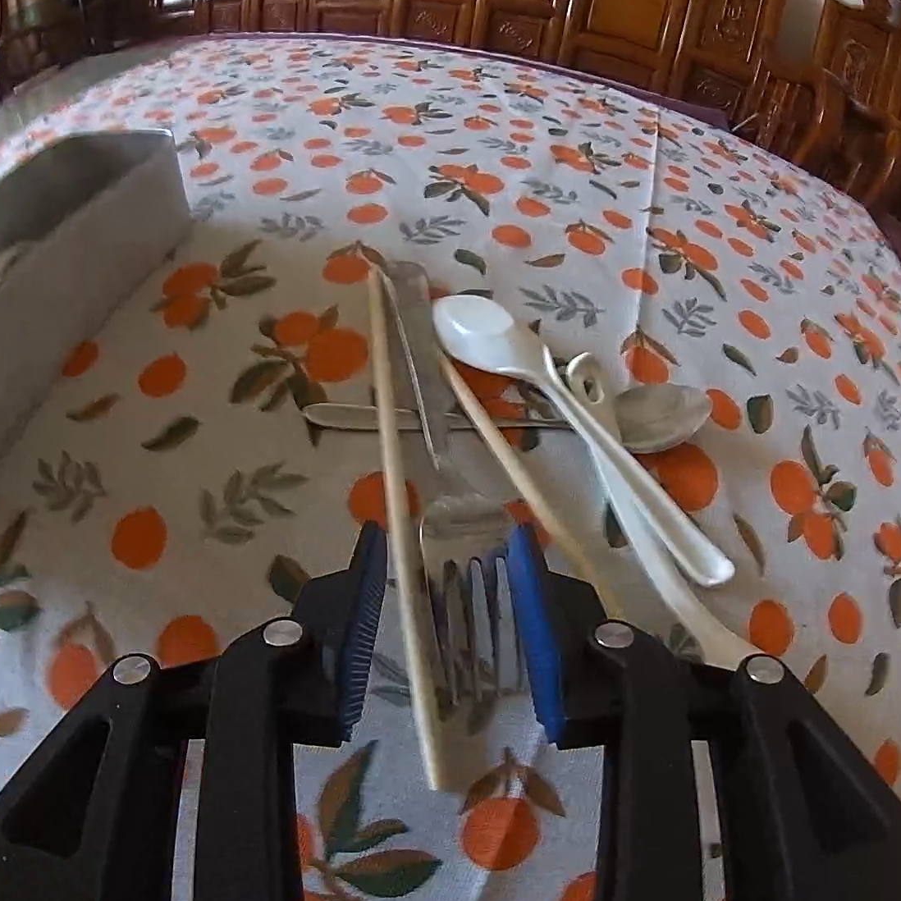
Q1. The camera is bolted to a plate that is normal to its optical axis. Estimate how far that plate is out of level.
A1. 33°.

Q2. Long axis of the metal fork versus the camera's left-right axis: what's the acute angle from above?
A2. 81°.

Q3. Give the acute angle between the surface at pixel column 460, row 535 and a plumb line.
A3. 89°.

